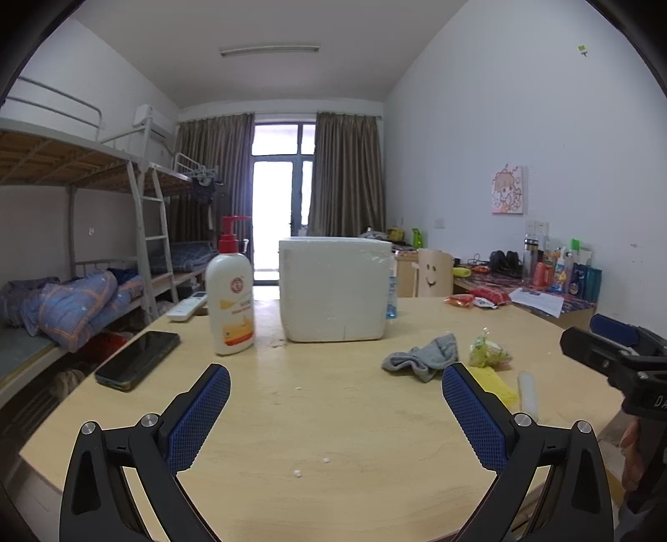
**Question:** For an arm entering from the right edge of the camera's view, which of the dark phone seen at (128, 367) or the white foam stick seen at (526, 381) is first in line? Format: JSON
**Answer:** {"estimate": "the white foam stick"}

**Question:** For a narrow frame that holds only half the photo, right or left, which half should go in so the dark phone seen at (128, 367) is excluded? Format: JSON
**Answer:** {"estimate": "right"}

